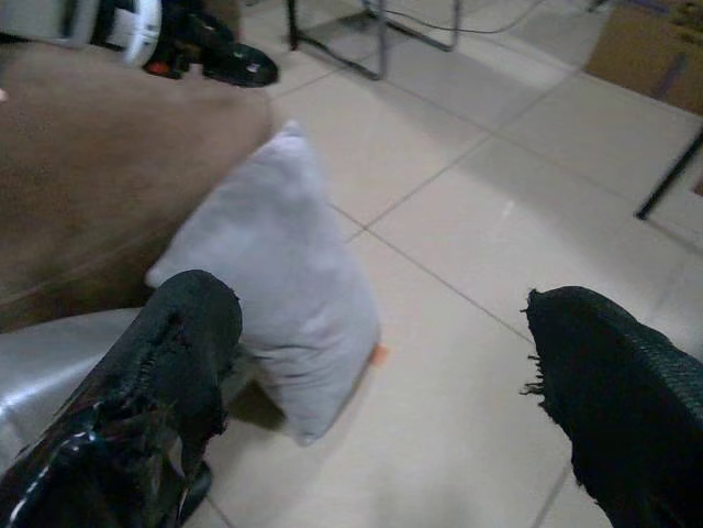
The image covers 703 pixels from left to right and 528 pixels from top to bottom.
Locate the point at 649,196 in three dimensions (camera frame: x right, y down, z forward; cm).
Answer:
(67.8, -14.4, 101.2)

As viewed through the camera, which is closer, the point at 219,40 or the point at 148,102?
the point at 219,40

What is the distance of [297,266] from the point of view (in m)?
0.515

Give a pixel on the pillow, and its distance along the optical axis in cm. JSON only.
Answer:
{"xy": [276, 276], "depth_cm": 49.5}

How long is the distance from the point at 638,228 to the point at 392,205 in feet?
1.791

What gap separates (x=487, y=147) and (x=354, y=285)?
710 millimetres

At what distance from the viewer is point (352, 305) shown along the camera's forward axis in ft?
2.035

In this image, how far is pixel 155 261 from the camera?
0.517 meters

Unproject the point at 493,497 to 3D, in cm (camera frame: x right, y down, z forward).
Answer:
(20.1, 33.5, 62.9)

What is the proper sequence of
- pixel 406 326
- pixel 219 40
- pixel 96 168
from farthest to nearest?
pixel 406 326
pixel 96 168
pixel 219 40

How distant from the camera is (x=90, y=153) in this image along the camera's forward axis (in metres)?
0.470

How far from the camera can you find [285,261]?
1.642 ft

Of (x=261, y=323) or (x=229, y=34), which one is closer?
(x=229, y=34)

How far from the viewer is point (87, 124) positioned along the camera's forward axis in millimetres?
492

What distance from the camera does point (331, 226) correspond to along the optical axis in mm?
574

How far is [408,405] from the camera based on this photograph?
70.9cm

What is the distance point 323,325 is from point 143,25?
1.237 feet

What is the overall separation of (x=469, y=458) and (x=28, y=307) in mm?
595
